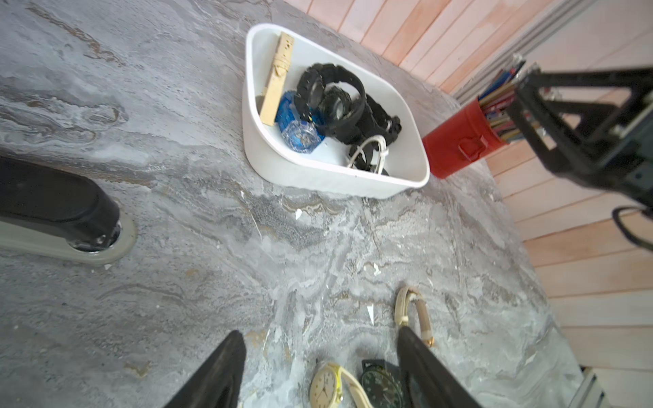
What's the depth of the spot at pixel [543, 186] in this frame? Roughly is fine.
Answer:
57 centimeters.
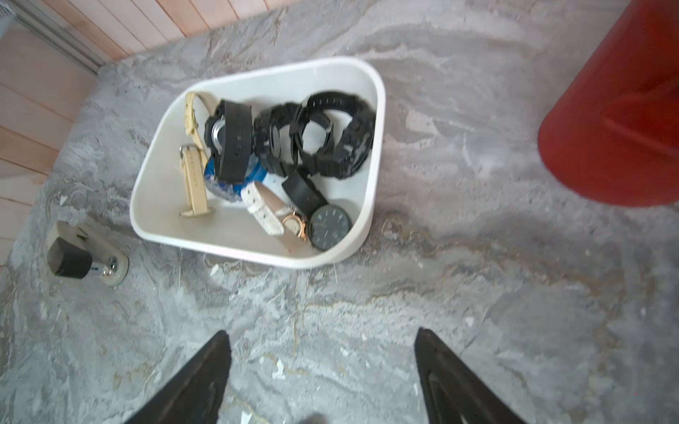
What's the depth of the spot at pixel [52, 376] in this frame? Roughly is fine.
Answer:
31 centimeters.
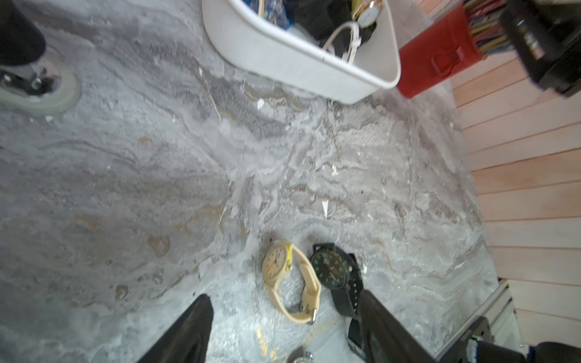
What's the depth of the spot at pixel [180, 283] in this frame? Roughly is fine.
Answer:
15 centimeters.
